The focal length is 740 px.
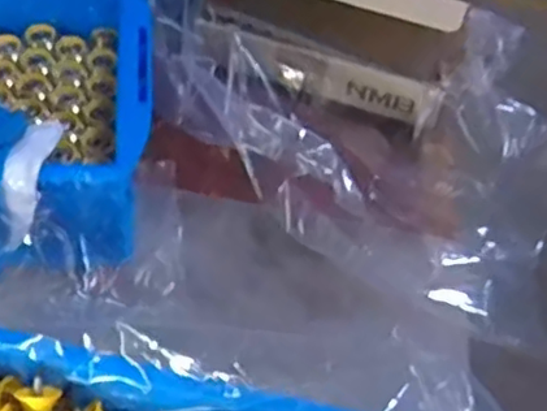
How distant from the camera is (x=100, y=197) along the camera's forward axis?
1.581 ft

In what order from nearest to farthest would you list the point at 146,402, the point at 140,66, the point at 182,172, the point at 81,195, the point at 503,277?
1. the point at 146,402
2. the point at 81,195
3. the point at 140,66
4. the point at 503,277
5. the point at 182,172

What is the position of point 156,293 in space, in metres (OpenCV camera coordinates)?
(-0.081, 0.060, 0.504)

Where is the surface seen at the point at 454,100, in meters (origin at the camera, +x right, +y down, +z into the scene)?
(0.148, -0.086, 0.618)

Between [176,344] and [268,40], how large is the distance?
310mm

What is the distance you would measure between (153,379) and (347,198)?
0.732ft

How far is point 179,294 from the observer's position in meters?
0.514

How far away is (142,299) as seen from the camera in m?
0.500

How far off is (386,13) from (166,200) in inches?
10.06

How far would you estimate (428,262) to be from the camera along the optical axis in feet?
1.939

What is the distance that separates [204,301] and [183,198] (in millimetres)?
105

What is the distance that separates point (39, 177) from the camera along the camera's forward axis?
46.6 centimetres

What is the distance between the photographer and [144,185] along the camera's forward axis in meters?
0.512

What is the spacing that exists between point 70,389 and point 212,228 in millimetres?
216

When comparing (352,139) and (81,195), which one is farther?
(352,139)

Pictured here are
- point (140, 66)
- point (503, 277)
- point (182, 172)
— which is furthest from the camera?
point (182, 172)

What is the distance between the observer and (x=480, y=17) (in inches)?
25.33

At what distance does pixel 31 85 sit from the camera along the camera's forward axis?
23.14 inches

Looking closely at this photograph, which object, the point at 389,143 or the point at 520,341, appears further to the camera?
the point at 389,143

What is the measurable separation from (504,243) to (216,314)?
0.251 metres

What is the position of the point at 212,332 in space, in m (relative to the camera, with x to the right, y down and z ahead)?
(-0.044, 0.089, 0.519)

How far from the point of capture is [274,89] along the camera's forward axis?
0.657 metres
